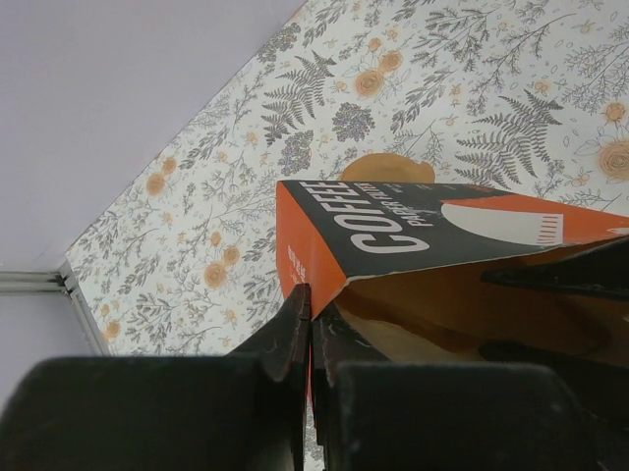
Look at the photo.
The photo places pixel <63, 269> at a depth of 725 millimetres.
The photo places pixel <179, 138> at a depth of 646 millimetres.
The photo places pixel <572, 217> at a depth of 186 millimetres.
The photo places pixel <200, 186> at a depth of 617 millimetres.
The photo places pixel <7, 249> at a depth of 627 millimetres.
